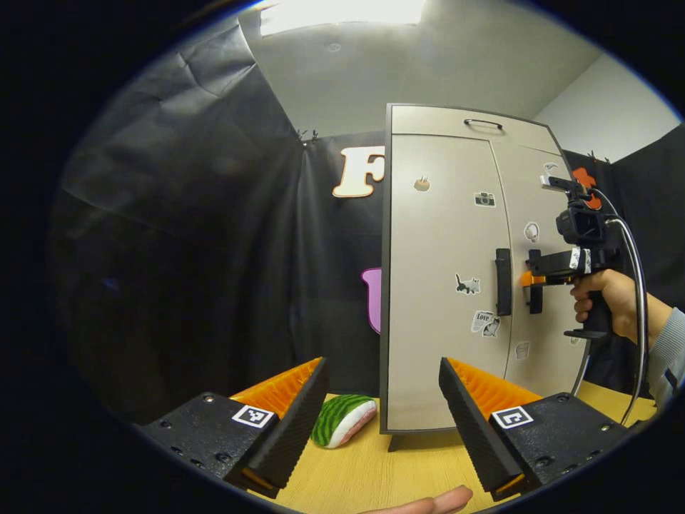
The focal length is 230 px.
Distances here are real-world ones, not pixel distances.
* **the spot at pixel (309, 273) → the spot at pixel (325, 370) length:** 31.1 inches
* **the spot at pixel (374, 318) camera range:** 31.9 inches
* **lens-to-spot at pixel (325, 370) distance:** 5.6 inches
* **camera-to-spot at pixel (369, 353) distance:** 32.8 inches
* **which farther the spot at pixel (309, 273) vs the spot at pixel (463, 340):** The spot at pixel (309, 273)
* **range to the spot at pixel (521, 235):** 14.4 inches
* **camera depth of the spot at pixel (516, 201):** 15.0 inches
